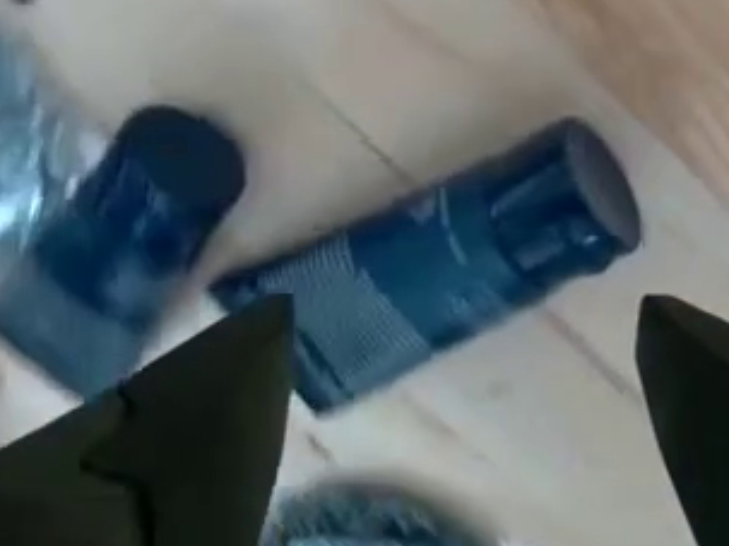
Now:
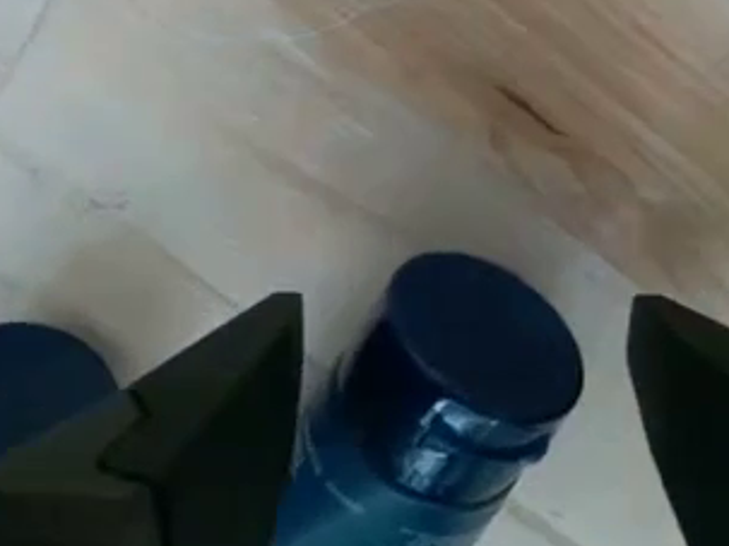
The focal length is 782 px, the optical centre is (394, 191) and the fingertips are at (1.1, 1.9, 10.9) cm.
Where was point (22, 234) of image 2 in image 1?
[188, 43]
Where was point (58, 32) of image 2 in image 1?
out of view
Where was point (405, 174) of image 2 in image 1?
[475, 18]
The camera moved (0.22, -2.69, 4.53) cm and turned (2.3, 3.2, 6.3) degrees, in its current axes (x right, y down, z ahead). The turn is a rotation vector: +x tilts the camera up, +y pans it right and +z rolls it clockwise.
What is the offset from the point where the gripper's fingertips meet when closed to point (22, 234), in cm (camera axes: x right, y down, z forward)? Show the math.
In image 1: (188, 43)
Lens distortion: small
With the camera's turn undone = (188, 43) rotated by (-2.3, -3.2, -6.3) degrees = (129, 99)
Disparity in y = 99 - 234 = -135 px
Pixels from centre = 99 - 191 = -92 px
Depth = (focal length * move down - pixels from centre * move ahead) / disparity = (782 * (-2.69) - (-92) * 4.53) / (-135) = (-2103.58 - (-416.76)) / (-135) = -1686.82 / (-135) = 12.5 cm
Right of the camera = (x - centre x) * depth / focal length = (22 - 394) * 12.5 / 782 = -5.9 cm
Down from the camera = (y - centre y) * depth / focal length = (234 - 191) * 12.5 / 782 = 0.7 cm
From the fingertips = (right, down, depth) - fingertips = (-5.9, 0.7, 12.5) - (1.1, 1.9, 10.9) = (-7.0, -1.2, 1.6) cm
Between the fingers? no
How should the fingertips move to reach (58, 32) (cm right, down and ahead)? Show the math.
In image 1: out of view, so can't triangulate
Depth by eye ≈ 11.3 cm
Right of the camera = (x - centre x) * depth / focal length = (58 - 394) * 11.3 / 782 = -4.9 cm
Down from the camera = (y - centre y) * depth / focal length = (32 - 191) * 11.3 / 782 = -2.3 cm
From the fingertips = (right, down, depth) - fingertips = (-4.9, -2.3, 11.3) - (1.1, 1.9, 10.9) = (-6.0, -4.2, 0.4) cm
Between the fingers? no
